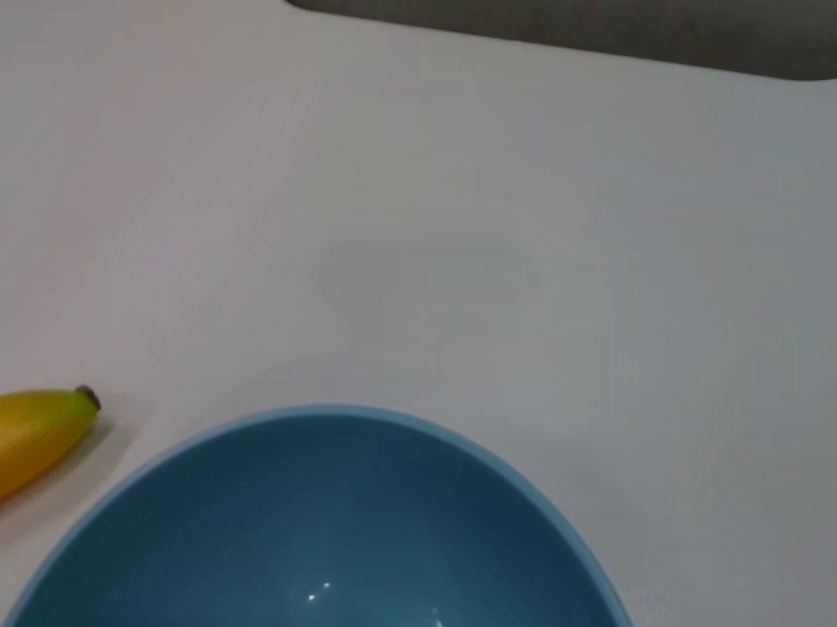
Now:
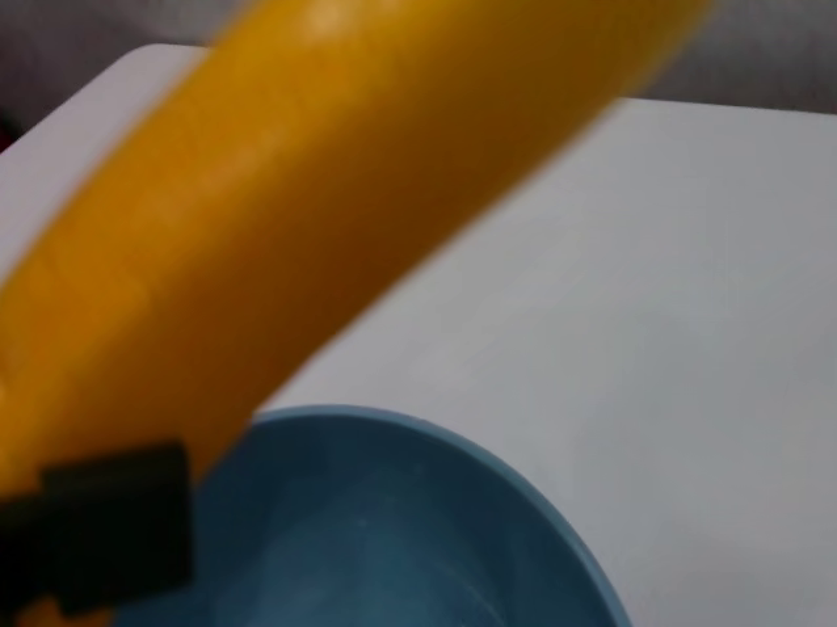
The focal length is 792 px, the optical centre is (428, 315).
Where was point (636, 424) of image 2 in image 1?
[341, 323]
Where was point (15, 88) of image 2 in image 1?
out of view
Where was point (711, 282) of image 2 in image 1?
[425, 197]
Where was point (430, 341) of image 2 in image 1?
[161, 249]
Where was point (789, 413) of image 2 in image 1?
[468, 311]
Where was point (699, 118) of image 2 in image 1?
[439, 43]
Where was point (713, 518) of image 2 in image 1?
[391, 402]
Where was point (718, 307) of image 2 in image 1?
[427, 219]
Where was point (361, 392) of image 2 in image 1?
[85, 299]
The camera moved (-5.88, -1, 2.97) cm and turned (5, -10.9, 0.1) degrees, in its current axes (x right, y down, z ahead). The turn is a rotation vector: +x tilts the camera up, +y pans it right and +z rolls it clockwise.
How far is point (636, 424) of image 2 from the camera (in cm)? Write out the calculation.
Same point in image 1: (341, 323)
Lens distortion: small
With the camera's turn undone = (341, 323) rotated by (-5, 10.9, -0.1) degrees = (492, 392)
Shift in x = 492 - 636 = -144 px
Pixels from centre = 492 - 428 = 64 px
Depth = (focal length * move right - pixels from centre * move ahead) / shift = (792 * (-5.88) - 64 * 2.97) / (-144) = (-4656.96 - 190.08) / (-144) = -4847.04 / (-144) = 33.7 cm
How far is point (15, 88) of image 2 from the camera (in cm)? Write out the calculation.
Same point in image 1: out of view, so can't triangulate
Depth ≈ 93.5 cm
